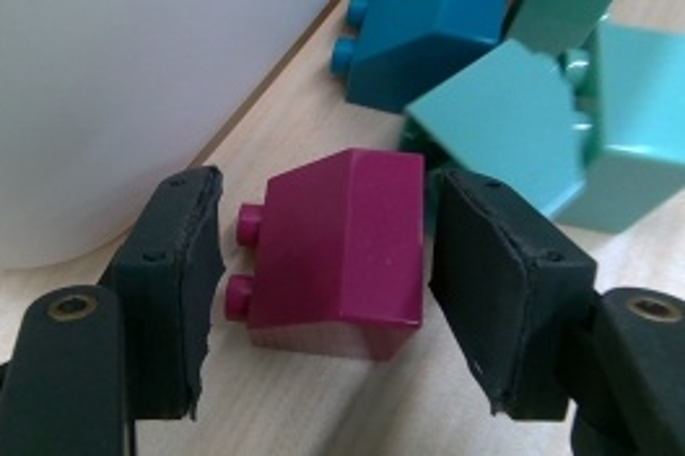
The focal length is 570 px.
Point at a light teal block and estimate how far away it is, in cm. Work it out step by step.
Location: (639, 94)
Opposite edges: (629, 227), (658, 32)
Span in pixels = sqrt((658 - 629)^2 + (227 - 32)^2) = 197 px
True span ≈ 4.0 cm
Distance = focal length * true span / span in pixels = 570 * 4.0 / 197 = 11.6 cm
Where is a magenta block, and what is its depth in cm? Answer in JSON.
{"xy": [325, 301], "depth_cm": 8.2}
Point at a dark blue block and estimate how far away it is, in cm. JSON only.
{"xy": [429, 19], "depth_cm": 11.8}
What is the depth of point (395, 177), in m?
0.089
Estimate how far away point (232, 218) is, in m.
0.128
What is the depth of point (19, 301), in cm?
12.2
